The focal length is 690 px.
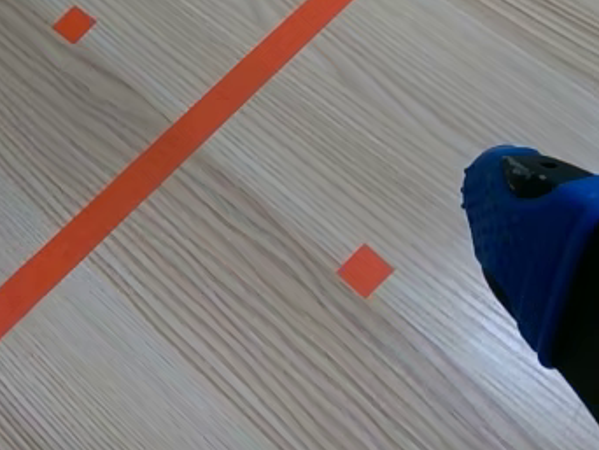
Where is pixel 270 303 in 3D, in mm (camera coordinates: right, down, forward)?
(-14, 37, 332)

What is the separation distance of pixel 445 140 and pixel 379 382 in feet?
0.414

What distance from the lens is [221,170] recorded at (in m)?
0.354

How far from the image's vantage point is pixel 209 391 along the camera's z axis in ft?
1.050

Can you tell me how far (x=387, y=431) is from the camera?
1.026ft

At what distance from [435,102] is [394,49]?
0.038m

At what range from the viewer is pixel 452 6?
0.382 metres

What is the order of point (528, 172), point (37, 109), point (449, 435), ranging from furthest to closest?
point (37, 109), point (449, 435), point (528, 172)

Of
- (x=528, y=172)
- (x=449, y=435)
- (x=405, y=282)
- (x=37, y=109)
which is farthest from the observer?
(x=37, y=109)

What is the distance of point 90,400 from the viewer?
0.320 meters

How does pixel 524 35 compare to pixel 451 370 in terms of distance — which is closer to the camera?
pixel 451 370

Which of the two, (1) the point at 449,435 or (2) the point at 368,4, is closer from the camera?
(1) the point at 449,435

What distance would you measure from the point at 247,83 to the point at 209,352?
0.145 meters

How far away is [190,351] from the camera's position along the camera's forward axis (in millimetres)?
326

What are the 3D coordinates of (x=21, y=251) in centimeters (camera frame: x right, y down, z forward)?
(-14.1, 1.3, 34.4)

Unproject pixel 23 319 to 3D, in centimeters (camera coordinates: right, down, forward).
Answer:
(-13.4, 4.6, 33.3)

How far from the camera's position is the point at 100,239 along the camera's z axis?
1.130 ft

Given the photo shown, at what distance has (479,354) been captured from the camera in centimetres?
32.2

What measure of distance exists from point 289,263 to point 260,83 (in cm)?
10.3

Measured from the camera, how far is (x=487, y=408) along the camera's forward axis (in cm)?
31.4

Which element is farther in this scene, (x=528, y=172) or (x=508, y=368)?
(x=508, y=368)

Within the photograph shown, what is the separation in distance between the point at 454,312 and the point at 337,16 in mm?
175

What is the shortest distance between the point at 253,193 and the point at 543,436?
0.566 feet
